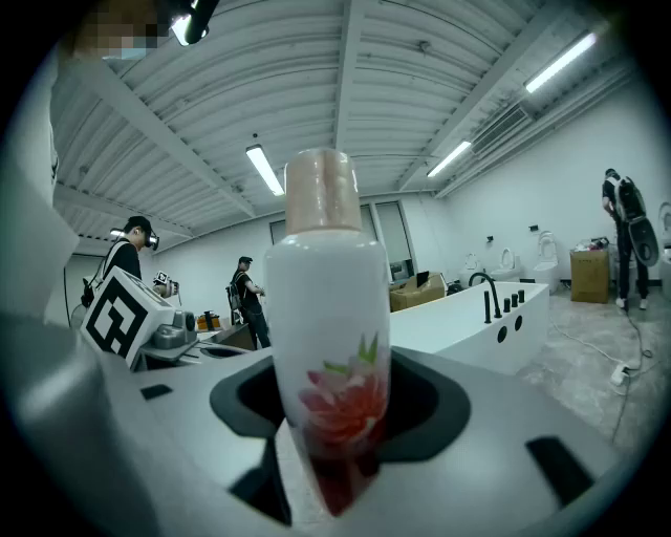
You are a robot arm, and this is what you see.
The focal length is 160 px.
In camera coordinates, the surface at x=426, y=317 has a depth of 4.4 ft.
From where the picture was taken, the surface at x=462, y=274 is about 11.0 ft away.
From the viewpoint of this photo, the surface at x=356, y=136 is 6.7 ft away.
